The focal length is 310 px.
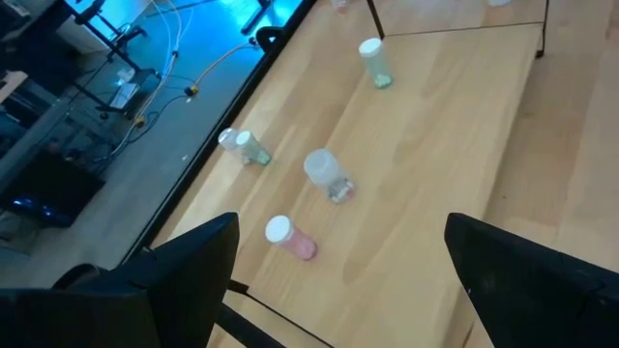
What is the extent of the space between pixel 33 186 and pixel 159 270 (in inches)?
128.12

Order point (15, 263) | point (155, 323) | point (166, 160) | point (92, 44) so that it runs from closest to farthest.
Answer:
point (155, 323), point (166, 160), point (15, 263), point (92, 44)

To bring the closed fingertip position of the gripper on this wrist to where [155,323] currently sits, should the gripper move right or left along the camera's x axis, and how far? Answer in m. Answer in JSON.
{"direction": "left", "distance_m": 0.041}

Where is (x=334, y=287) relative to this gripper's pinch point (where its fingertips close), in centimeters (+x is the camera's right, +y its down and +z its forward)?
(1.1, 8.7, 19.3)

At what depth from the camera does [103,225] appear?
7.644 ft

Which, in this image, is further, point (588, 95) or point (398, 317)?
point (588, 95)

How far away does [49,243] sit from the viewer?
255.5 centimetres

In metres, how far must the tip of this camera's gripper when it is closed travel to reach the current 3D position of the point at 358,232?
0.218

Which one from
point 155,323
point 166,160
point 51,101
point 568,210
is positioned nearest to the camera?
point 155,323

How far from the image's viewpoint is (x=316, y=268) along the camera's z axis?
322mm

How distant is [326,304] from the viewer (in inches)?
11.70

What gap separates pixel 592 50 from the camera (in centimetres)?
35.7

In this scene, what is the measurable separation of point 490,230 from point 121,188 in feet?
9.467

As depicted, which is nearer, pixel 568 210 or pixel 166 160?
pixel 568 210

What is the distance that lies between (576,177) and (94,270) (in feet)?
1.841

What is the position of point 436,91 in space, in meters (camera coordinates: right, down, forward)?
(0.148, -0.102, 0.370)

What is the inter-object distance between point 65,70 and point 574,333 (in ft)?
13.339

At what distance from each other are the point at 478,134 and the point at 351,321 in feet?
0.727

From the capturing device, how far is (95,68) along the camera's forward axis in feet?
11.743

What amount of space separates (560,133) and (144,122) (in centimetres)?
324.1

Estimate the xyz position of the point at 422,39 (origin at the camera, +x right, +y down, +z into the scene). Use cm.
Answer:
(15.1, -19.0, 42.6)

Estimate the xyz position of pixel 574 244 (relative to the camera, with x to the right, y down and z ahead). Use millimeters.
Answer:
(230, 58, 271)

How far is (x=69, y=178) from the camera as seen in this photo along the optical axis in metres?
2.620

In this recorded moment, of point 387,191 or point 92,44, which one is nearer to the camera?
point 387,191

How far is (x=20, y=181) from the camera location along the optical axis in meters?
2.415

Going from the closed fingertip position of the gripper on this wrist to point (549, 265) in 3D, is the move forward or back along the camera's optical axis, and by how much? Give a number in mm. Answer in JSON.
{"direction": "back", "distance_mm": 43}

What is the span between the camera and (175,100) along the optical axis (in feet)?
9.468
